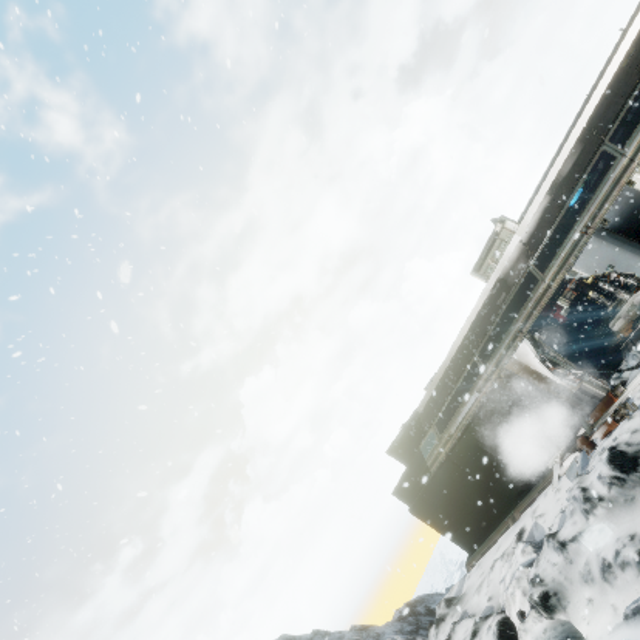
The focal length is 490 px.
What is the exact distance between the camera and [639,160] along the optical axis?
11.9 meters

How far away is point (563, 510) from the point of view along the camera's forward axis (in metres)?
13.1

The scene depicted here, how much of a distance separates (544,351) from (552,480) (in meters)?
3.94

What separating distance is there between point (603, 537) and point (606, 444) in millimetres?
2598

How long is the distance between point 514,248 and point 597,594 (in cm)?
1044

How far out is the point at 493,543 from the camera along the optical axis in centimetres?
1726

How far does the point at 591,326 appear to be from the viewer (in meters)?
22.5

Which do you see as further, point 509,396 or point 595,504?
point 509,396

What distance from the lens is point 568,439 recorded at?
48.3 feet

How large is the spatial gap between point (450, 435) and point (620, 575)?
8263 mm

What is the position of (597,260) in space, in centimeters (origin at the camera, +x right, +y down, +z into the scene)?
(677, -141, 1244)

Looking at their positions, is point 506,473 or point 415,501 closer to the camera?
point 506,473

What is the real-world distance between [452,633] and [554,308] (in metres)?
14.1

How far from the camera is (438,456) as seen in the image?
18.5 m

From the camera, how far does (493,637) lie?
40.5 ft

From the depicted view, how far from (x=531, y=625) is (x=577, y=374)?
264 inches

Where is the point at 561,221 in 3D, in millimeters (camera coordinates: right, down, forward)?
(9089, -3628, 19164)

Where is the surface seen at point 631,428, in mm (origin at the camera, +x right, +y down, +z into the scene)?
(7315, 2603, 11854)

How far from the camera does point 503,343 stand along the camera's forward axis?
15.7 meters

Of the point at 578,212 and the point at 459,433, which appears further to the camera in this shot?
the point at 578,212

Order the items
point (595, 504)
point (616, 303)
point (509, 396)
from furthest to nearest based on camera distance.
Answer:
point (616, 303) → point (509, 396) → point (595, 504)

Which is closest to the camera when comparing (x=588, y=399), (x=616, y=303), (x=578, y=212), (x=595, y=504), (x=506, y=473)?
(x=595, y=504)

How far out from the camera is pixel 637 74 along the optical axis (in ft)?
42.1
